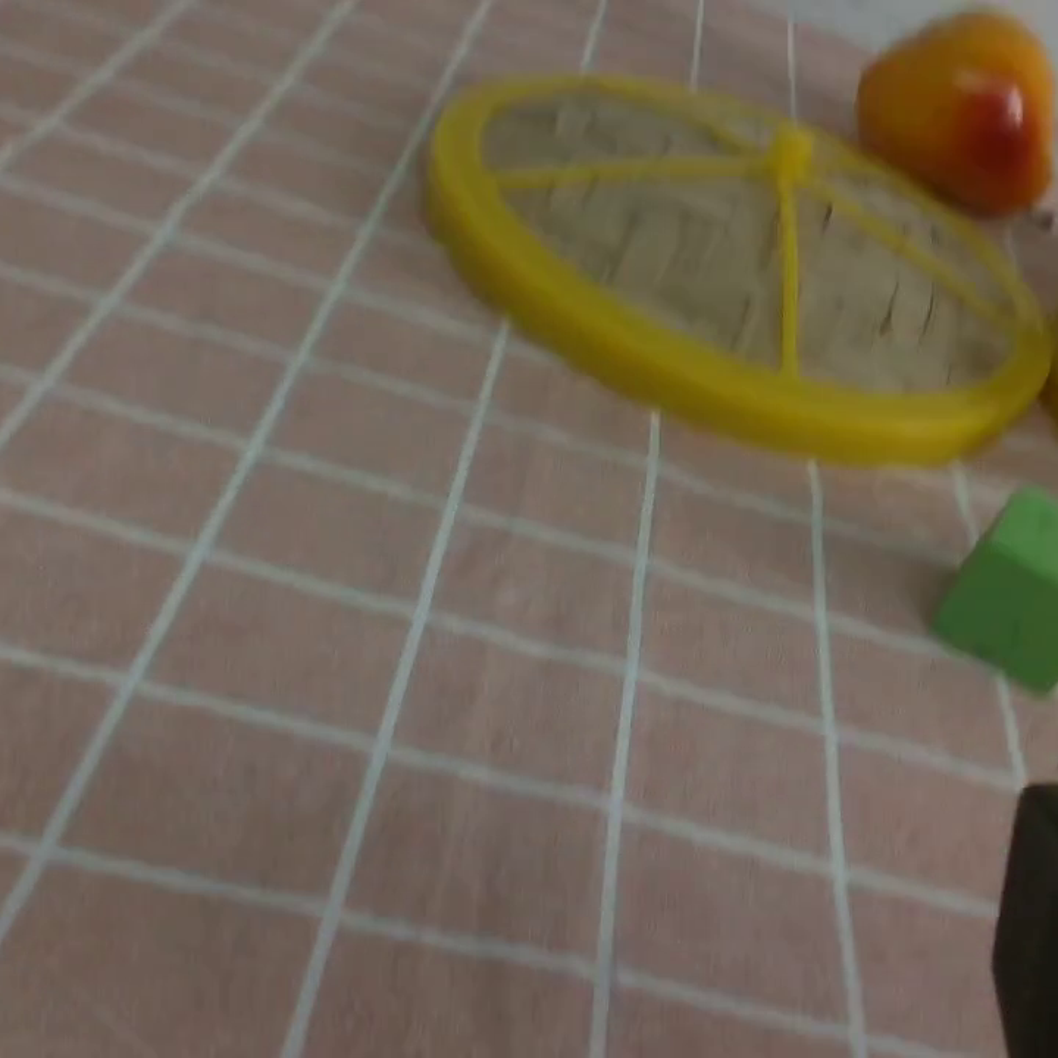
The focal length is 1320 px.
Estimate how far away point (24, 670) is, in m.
0.24
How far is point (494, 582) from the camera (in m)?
0.30
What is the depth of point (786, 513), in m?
0.36
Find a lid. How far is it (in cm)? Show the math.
Pixel: (738, 266)
Edges: (430, 140), (1037, 395)
Size in pixels = sqrt((1037 - 430)^2 + (395 - 140)^2) = 658 px
Physical size ≈ 20.7 cm
Distance = focal length * physical size / size in pixels = 1320 * 20.7 / 658 = 41.5 cm
